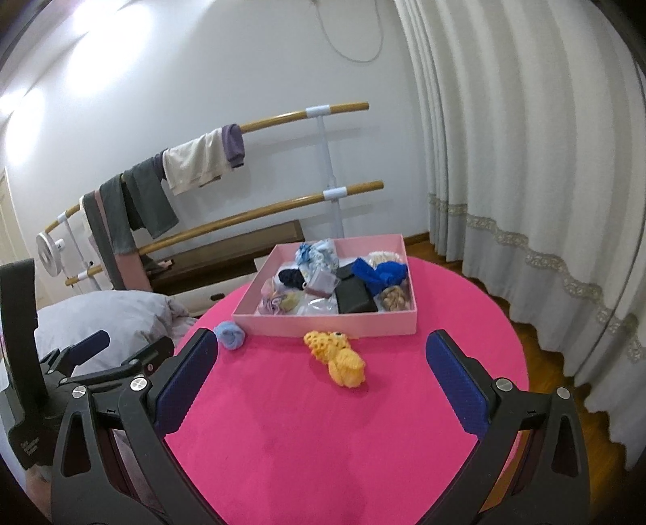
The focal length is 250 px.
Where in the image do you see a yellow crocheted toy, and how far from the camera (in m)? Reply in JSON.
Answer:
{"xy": [341, 357], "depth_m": 0.290}

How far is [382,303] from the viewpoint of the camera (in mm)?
407

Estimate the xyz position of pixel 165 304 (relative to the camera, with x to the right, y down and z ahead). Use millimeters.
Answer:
(-499, 141, 687)

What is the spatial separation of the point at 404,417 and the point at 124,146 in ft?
6.497

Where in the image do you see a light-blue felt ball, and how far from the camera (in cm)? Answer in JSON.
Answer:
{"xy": [229, 330], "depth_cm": 36.2}

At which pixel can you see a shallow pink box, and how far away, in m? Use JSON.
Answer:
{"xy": [323, 325], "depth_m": 0.356}

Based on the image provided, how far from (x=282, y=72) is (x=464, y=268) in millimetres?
1718

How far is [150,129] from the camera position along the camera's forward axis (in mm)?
1197

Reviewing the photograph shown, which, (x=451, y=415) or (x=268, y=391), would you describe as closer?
(x=451, y=415)

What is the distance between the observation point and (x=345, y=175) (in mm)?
1683

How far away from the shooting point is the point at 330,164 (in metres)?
1.337

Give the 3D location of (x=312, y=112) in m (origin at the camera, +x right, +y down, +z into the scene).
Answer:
(-0.041, -0.783, 1.153)

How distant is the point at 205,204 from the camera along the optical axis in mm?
1571

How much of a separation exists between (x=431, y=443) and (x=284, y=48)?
72.46 inches

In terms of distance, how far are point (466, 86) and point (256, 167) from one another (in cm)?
136.3

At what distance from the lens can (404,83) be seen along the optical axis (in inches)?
54.71

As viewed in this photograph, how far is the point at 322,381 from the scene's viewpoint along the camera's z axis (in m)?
0.303

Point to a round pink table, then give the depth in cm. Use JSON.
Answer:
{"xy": [323, 423], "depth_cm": 24.9}

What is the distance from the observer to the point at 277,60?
1.182 metres

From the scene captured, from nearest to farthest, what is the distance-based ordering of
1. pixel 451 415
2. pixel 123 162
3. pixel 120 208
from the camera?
pixel 451 415 → pixel 120 208 → pixel 123 162

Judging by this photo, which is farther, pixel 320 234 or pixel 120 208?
pixel 320 234
